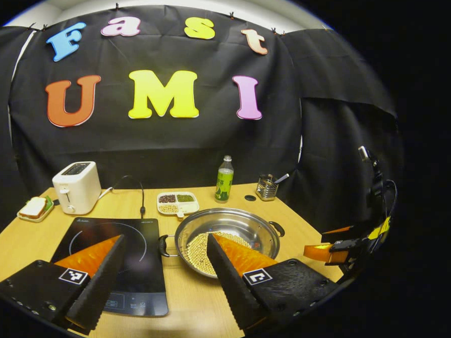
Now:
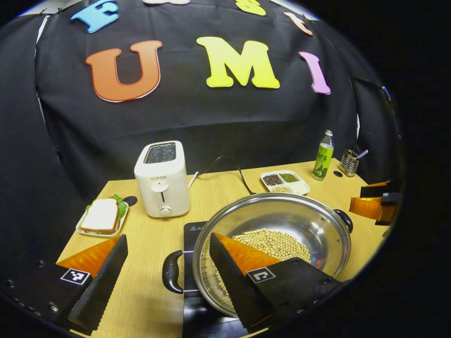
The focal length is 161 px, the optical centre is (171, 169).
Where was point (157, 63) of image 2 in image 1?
[93, 97]
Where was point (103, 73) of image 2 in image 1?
[55, 102]
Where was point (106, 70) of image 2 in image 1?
[57, 99]
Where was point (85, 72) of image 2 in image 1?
[43, 98]
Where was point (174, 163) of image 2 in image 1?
[79, 176]
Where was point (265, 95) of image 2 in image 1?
[182, 123]
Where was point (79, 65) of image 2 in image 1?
[41, 91]
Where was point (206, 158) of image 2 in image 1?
[122, 177]
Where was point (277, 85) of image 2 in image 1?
[196, 114]
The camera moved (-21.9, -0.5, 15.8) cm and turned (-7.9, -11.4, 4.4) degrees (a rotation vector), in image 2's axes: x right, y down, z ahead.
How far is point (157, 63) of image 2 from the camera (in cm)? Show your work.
In image 1: (93, 97)
Lens distortion: too large to triangulate
Depth ≈ 47.7 cm
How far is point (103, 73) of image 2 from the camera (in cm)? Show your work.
In image 1: (55, 102)
Lens distortion: too large to triangulate
Depth ≈ 48.3 cm
